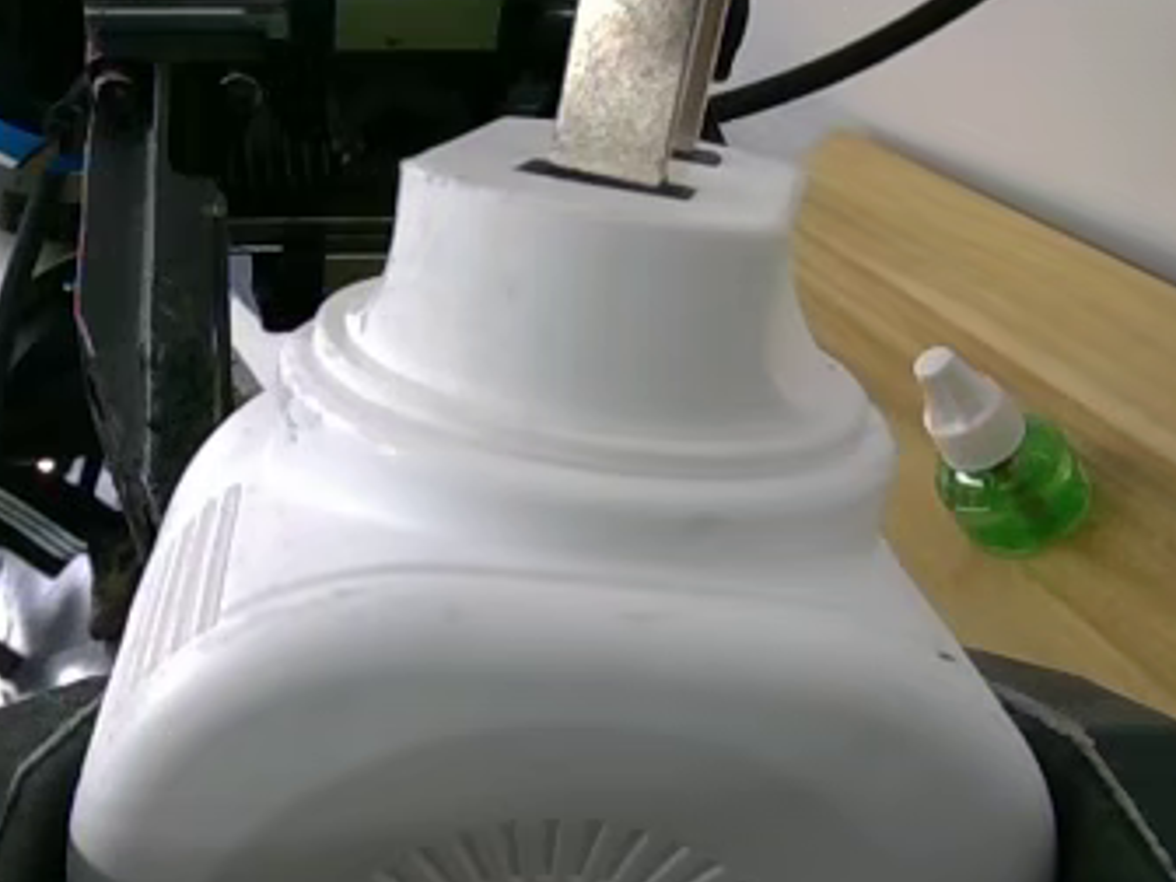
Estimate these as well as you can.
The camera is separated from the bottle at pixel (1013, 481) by 18 in.
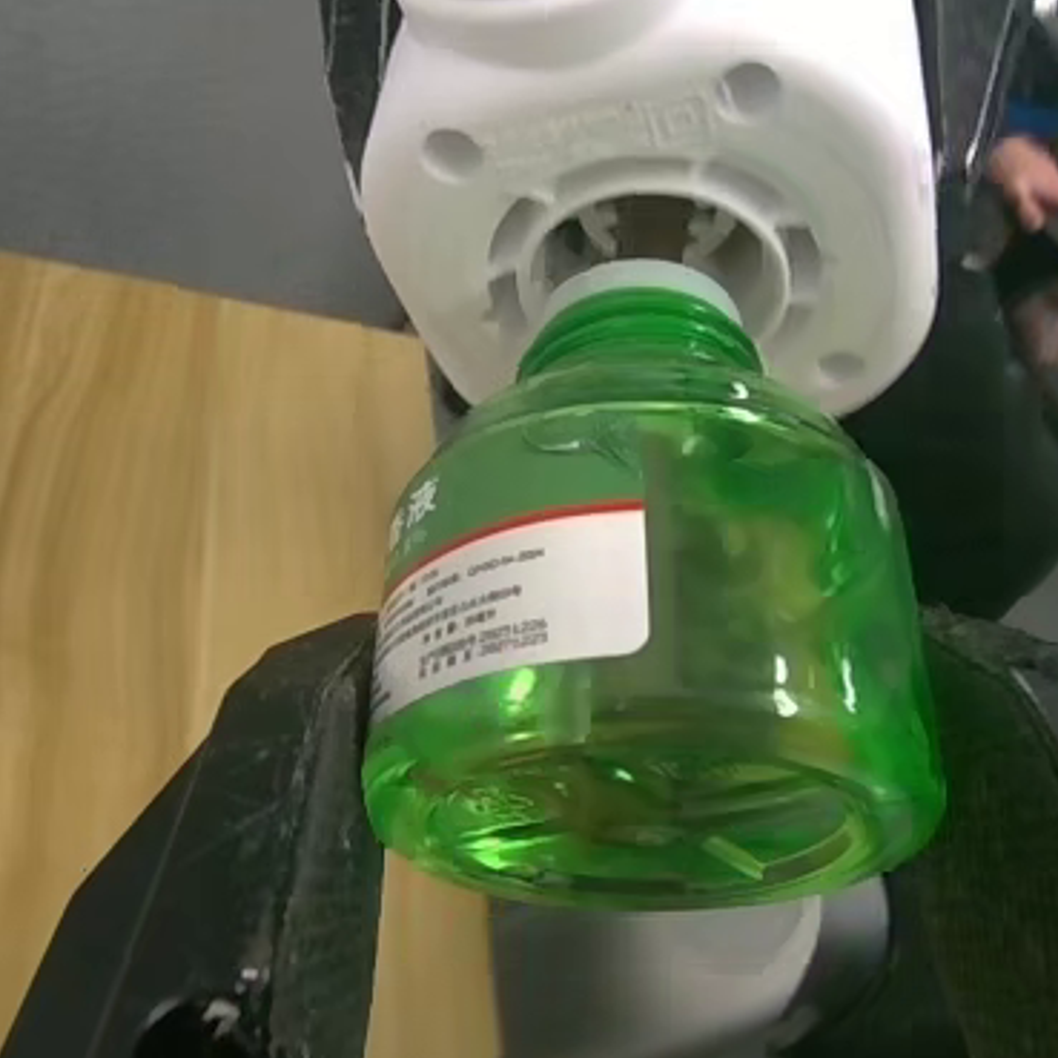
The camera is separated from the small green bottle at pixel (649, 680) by 3 in.
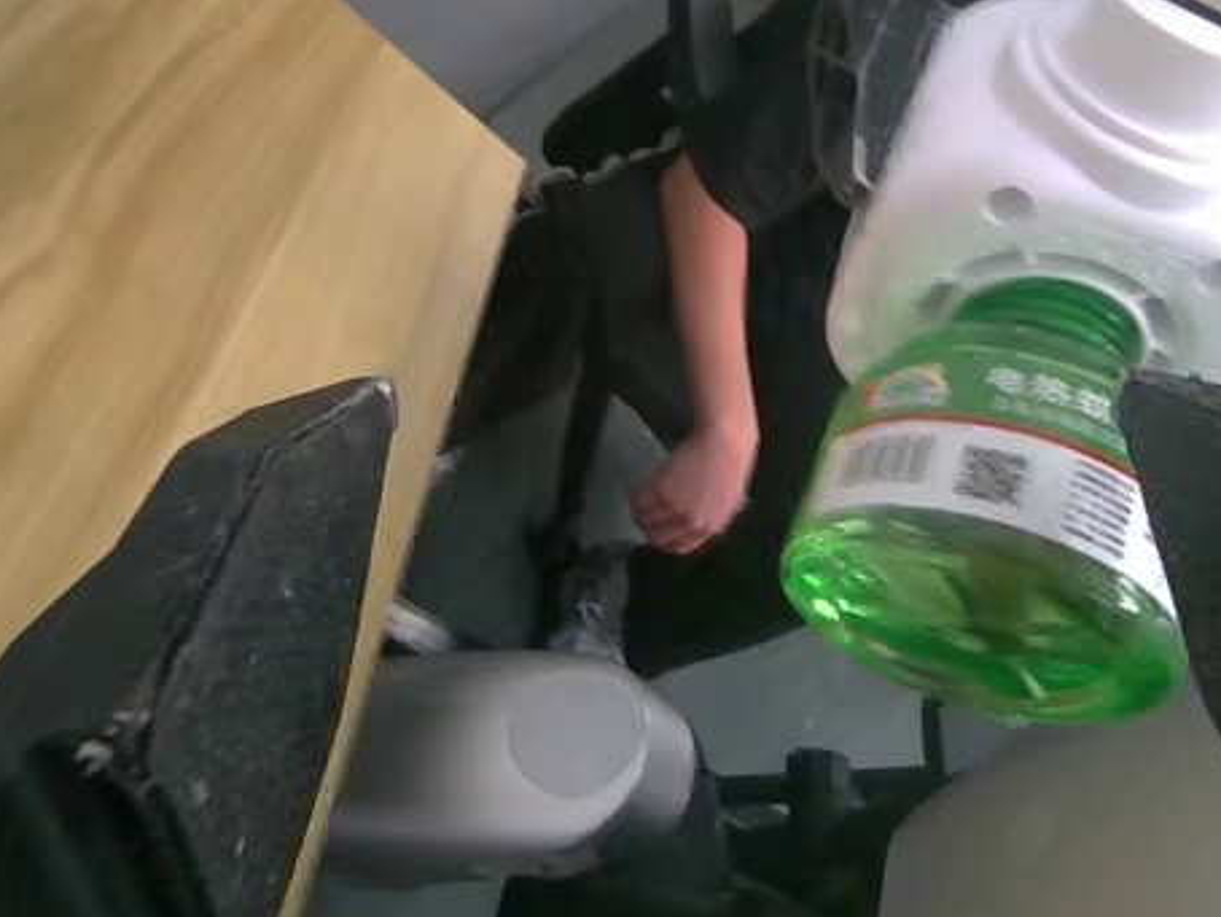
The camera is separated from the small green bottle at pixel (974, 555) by 4 in.
